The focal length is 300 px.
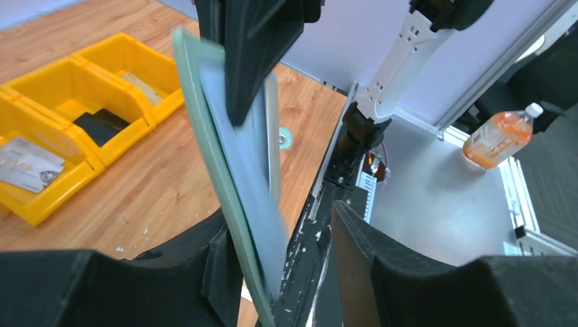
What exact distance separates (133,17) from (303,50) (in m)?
0.464

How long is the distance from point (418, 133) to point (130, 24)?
0.817 meters

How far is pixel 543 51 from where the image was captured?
2.211 m

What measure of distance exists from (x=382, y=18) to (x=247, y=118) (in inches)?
29.38

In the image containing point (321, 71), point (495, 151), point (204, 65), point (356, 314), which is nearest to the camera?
point (356, 314)

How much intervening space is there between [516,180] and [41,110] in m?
1.118

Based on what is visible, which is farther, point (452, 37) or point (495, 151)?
point (495, 151)

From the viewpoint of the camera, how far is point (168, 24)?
77.6 cm

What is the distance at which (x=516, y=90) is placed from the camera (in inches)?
88.43

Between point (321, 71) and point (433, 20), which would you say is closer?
point (433, 20)

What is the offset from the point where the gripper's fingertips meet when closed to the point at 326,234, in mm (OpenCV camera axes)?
(61, 107, 398)

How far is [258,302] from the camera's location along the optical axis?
0.109 metres

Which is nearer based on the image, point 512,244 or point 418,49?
point 418,49

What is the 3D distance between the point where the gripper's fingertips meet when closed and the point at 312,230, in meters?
0.407

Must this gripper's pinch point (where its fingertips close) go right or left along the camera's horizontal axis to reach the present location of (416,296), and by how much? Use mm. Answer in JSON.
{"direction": "right", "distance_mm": 21}

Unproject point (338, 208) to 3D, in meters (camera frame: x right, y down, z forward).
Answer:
(0.019, 0.018, 0.125)

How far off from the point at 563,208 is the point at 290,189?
2704 millimetres

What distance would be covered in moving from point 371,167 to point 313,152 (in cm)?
14.5

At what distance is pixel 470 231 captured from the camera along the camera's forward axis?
0.672 m

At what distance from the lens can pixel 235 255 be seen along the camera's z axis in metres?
0.098

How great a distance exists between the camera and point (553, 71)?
2040 mm

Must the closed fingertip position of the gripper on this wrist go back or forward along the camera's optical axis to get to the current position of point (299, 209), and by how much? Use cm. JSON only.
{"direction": "forward", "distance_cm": 41.1}

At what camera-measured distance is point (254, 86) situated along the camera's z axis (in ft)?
0.431

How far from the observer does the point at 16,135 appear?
1.529ft

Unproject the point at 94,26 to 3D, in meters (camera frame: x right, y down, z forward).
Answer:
(-0.470, -0.330, 0.683)

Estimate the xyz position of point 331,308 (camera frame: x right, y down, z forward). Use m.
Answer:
(0.059, 0.226, 0.466)

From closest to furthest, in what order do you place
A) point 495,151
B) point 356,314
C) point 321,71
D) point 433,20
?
1. point 356,314
2. point 433,20
3. point 495,151
4. point 321,71
